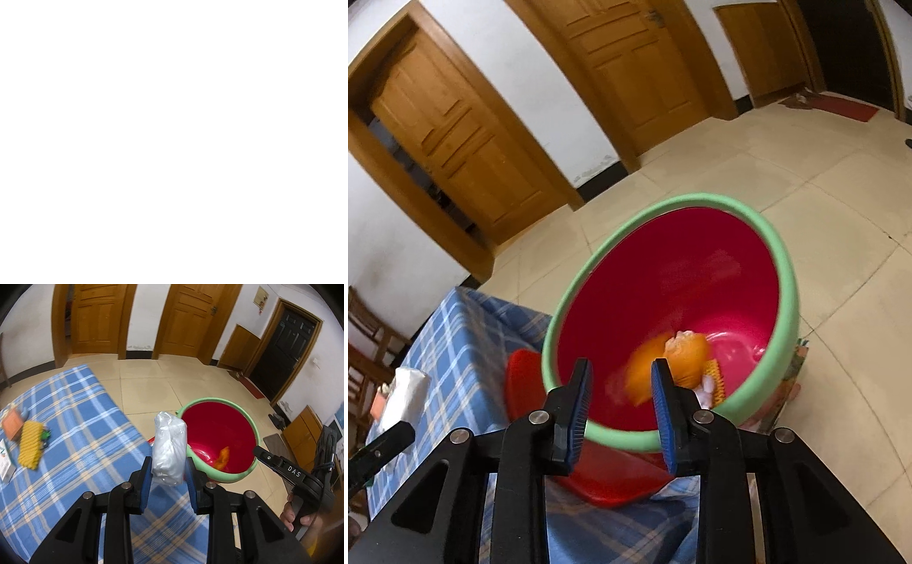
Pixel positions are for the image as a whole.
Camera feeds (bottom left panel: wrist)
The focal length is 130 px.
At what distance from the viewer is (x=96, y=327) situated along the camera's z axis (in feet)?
3.87

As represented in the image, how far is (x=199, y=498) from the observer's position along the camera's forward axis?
0.07 metres

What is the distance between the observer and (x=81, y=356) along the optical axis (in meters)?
1.38

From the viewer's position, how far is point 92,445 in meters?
0.18

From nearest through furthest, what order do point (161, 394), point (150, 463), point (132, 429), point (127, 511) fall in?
point (127, 511) → point (150, 463) → point (132, 429) → point (161, 394)

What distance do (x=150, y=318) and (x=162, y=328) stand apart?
216mm

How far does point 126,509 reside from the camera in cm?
6.2

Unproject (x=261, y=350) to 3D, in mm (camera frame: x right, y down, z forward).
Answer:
(1760, -1475, 1796)

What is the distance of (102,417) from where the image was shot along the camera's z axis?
22.2 centimetres

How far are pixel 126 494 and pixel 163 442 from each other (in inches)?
2.30

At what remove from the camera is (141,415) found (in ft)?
3.23

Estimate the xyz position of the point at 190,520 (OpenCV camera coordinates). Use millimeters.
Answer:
(28, 130, 151)

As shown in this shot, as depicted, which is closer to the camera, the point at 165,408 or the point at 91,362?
the point at 165,408

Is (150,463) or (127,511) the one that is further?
(150,463)

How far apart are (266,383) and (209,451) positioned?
94.58 inches

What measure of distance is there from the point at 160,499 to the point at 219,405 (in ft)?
1.05

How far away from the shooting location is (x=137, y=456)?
194mm

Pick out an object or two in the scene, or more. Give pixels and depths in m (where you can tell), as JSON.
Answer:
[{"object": "yellow foam net", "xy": [29, 445]}, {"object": "bin", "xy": [249, 417], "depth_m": 0.346}, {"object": "crumpled white plastic bag", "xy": [169, 449], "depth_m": 0.115}, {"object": "orange box", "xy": [11, 424]}, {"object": "white box", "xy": [4, 458]}, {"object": "blue plaid table", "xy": [71, 421], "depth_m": 0.197}]
